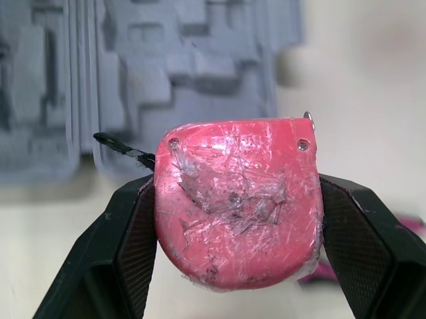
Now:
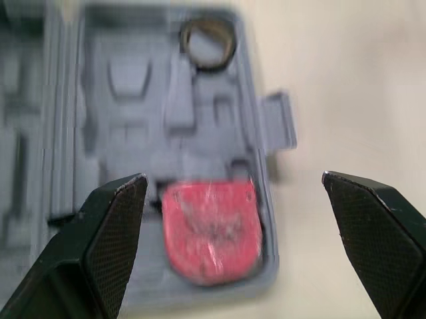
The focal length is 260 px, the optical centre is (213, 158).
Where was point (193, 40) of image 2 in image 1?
out of view
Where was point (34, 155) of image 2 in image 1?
[62, 47]
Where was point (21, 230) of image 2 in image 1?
[57, 113]
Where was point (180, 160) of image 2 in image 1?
[193, 58]
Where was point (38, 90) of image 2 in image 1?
out of view
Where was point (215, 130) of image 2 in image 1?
[228, 31]
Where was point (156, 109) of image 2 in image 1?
[171, 9]
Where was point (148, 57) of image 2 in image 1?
out of view
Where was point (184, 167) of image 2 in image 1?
[197, 65]
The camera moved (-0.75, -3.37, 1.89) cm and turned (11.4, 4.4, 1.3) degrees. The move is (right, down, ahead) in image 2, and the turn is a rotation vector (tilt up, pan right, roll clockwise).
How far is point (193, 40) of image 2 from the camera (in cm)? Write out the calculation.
Same point in image 1: out of view, so can't triangulate
Depth by eye ≈ 19.8 cm
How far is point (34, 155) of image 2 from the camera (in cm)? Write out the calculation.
Same point in image 1: (62, 47)
Lens distortion: small
Corrected for the turn = (62, 47) rotated by (-11.4, -4.4, -1.3) degrees = (43, 104)
Parallax in y = 104 - 155 = -51 px
Pixels from centre = 104 - 158 = -54 px
Depth = (focal length * move down - pixels from centre * move ahead) / parallax = (260 * (-3.37) - (-54) * 1.89) / (-51) = (-876.2 - (-102.06)) / (-51) = -774.14 / (-51) = 15.2 cm
